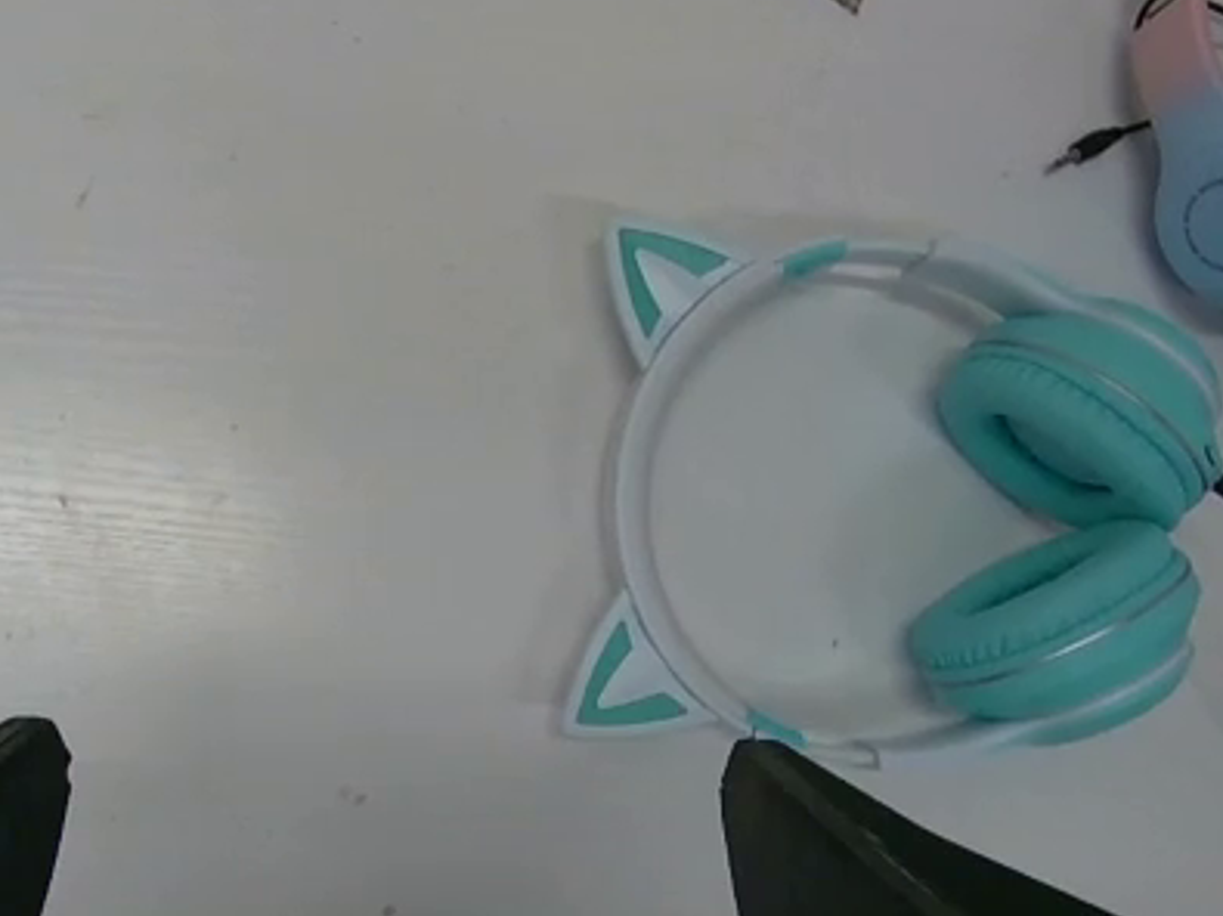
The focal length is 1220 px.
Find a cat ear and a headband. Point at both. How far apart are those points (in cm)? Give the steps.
Cat ear: at (661, 267), depth ~ 40.0 cm
Headband: at (1175, 63), depth ~ 42.8 cm
Offset across the image ~ 20.6 cm
Depth offset = 42.8 - 40.0 = 2.8 cm
Distance = sqrt(offset across the image**2 + depth offset**2) = sqrt(20.6**2 + 2.8**2) = 20.8 cm
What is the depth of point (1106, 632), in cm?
37.4
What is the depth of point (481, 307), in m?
0.41
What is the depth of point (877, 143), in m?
0.44
